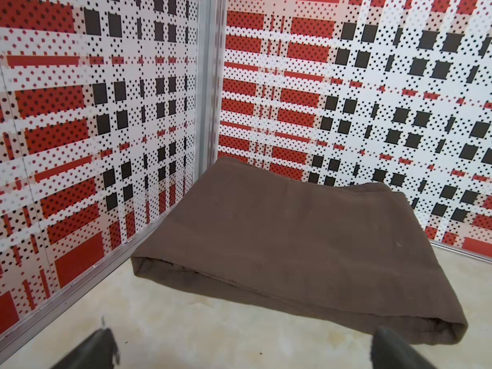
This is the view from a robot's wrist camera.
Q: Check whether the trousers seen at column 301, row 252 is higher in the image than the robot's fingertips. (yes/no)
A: Yes.
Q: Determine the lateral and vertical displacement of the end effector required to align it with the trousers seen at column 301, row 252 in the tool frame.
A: Right by 75 millimeters; down by 123 millimeters.
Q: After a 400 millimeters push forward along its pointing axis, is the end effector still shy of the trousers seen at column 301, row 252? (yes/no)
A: No.
